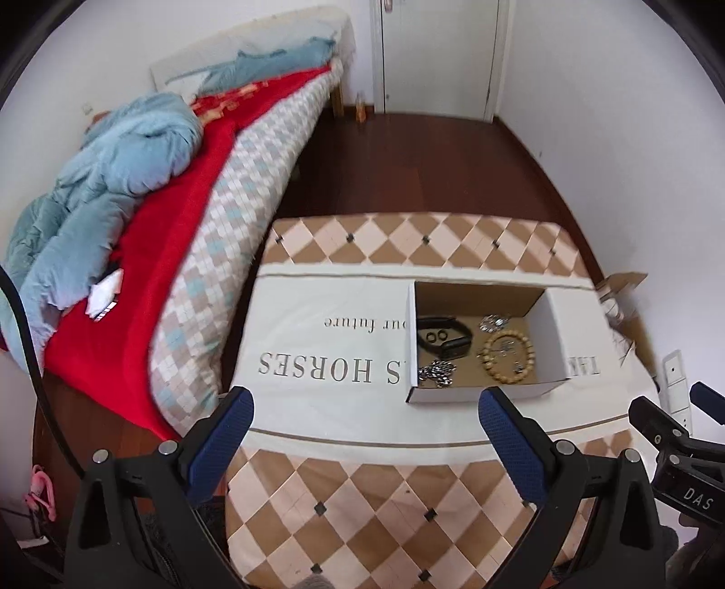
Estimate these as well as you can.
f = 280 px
What distance separates pixel <389, 447> from the camera? Measure in inches. 10.9 inches
Which of the two, pixel <305, 102> or pixel <470, 380>, is further from the camera? pixel <305, 102>
Can you measure pixel <470, 380> to pixel <305, 102>? Measure in inches. 41.8 inches
quick check: pixel <457, 142> or pixel <134, 277> closer to cam? pixel <134, 277>
From the camera's point of view, how much farther is pixel <454, 173> than pixel <538, 344>? Measure in inches. 37.9 inches
